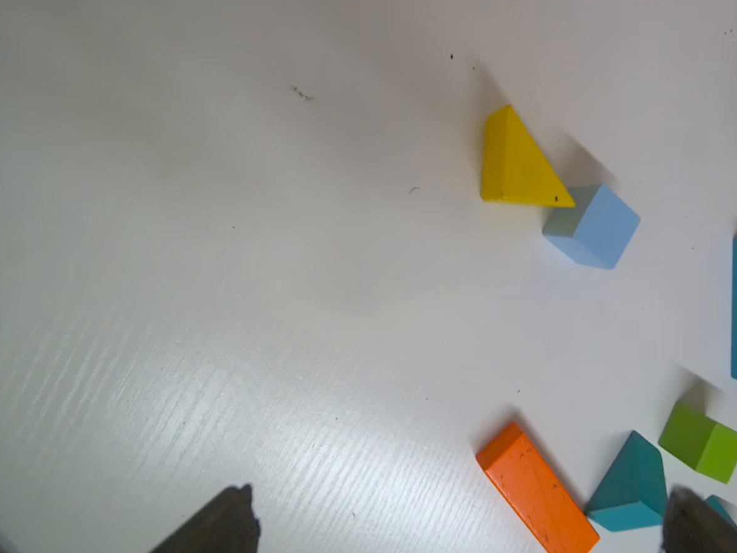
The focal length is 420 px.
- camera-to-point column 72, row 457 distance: 8 inches
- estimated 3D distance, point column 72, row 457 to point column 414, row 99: 8 inches
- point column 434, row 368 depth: 8 inches
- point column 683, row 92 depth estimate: 8 inches
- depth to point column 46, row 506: 8 inches
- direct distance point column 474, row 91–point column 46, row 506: 10 inches
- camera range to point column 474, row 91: 8 inches
